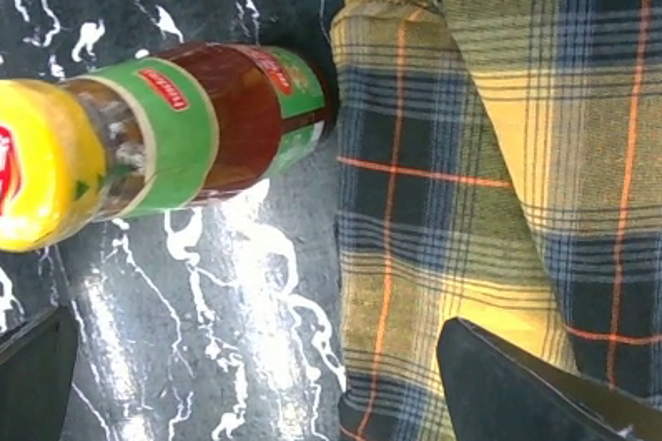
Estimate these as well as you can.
the bottle at pixel (x=178, y=127) horizontal side vs hand ... Left
depth at the bottle at pixel (x=178, y=127) ... 0.16 m
the plaid cloth at pixel (x=563, y=99) left/right of gripper ... Right
the plaid cloth at pixel (x=563, y=99) forward distance from tips along the gripper's axis ... 0.10 m
